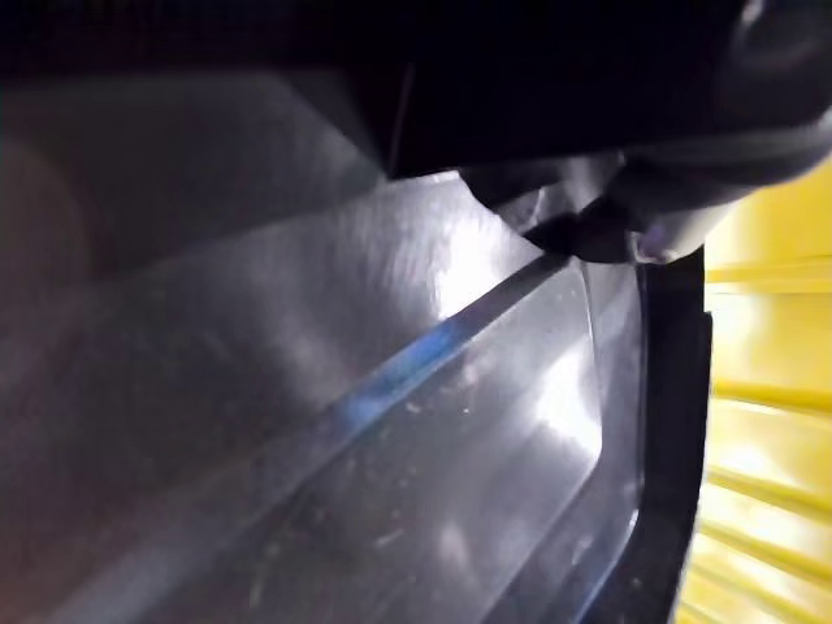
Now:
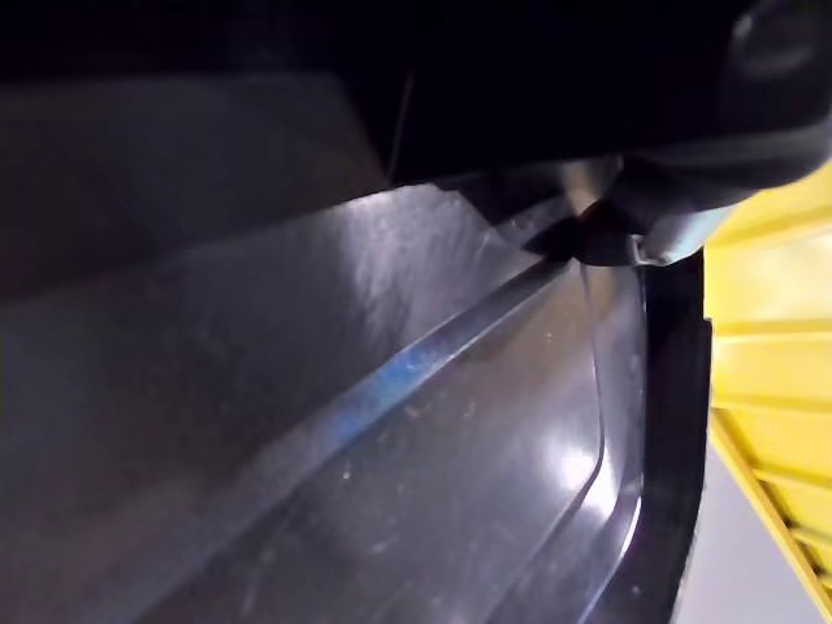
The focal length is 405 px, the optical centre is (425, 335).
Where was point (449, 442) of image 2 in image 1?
moved
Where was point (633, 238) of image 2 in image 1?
on the gripper
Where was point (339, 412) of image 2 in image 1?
moved
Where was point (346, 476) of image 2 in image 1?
moved
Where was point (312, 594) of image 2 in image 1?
on the gripper
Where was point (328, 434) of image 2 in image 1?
moved
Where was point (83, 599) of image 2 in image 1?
on the gripper
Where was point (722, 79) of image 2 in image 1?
on the gripper
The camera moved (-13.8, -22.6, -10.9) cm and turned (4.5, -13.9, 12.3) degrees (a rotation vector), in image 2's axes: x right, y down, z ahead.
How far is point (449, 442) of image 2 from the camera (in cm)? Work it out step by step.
In image 1: it moved, so can't triangulate
Estimated depth ~ 8.0 cm
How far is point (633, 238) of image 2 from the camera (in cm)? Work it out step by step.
In image 1: it moves with the camera, so can't triangulate
Estimated depth ~ 9.3 cm
